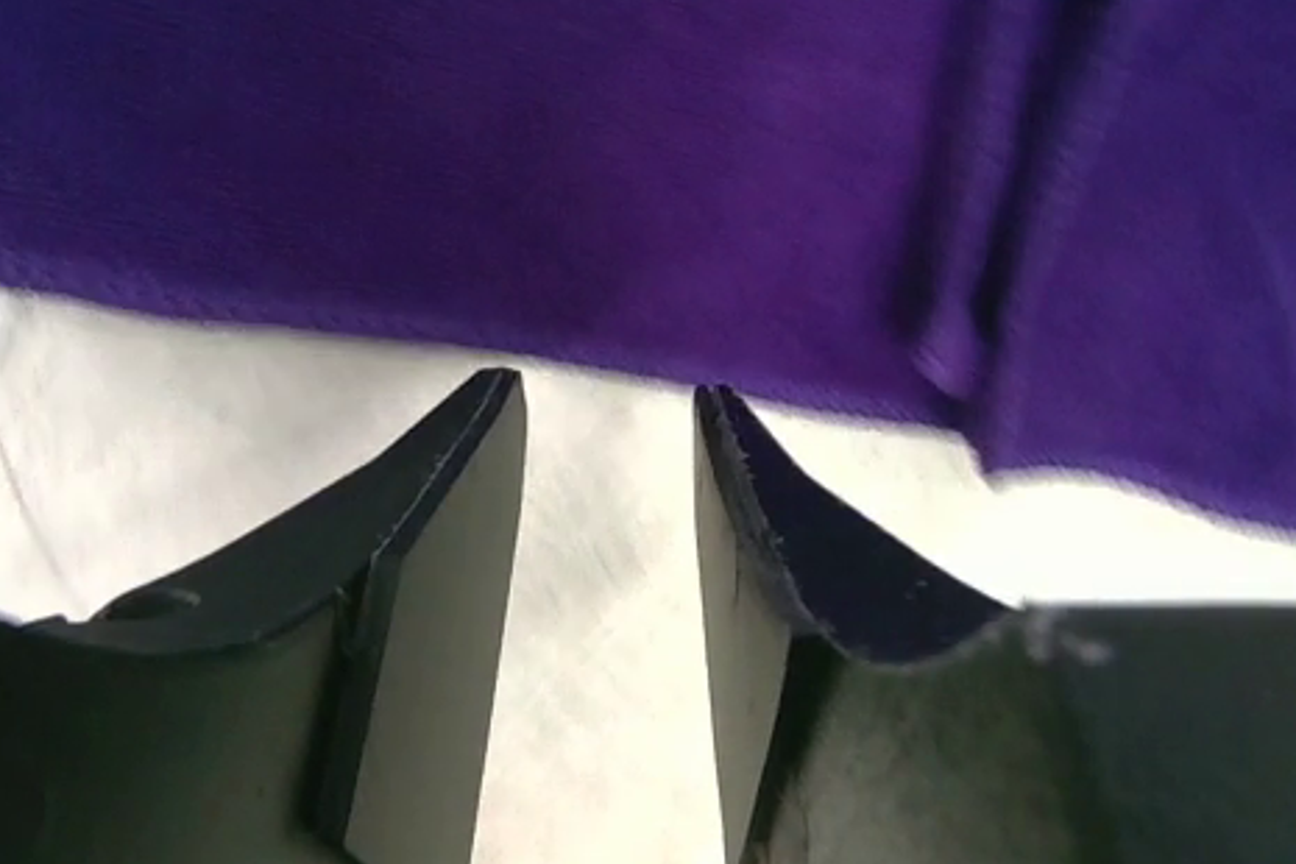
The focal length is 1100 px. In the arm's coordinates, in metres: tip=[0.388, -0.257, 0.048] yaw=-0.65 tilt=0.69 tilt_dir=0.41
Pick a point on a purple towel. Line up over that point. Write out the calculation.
Purple towel: pixel (971, 12)
Spot straight below the gripper: (551, 342)
Error right in the image ≈ 0.071 m
Error up in the image ≈ 0.049 m
Image right, in the arm's axes = (cos(yaw), sin(yaw)) = (cos(-0.65), sin(-0.65)) = (0.796, -0.605)
Image up, in the arm's axes = (-sin(yaw), cos(yaw)) = (0.605, 0.796)
Move = error right · image right + error up · image up = 0.071 · (0.796, -0.605) + 0.049 · (0.605, 0.796) = (0.086, -0.004) m
Target = tip + move = (0.388, -0.257) + (0.086, -0.004) = (0.474, -0.261) m
Distance to move = √(0.086² + (-0.004)²) = 0.086 m
Lined up already (within 0.02 m)? 0.086 ≥ 0.02, so no
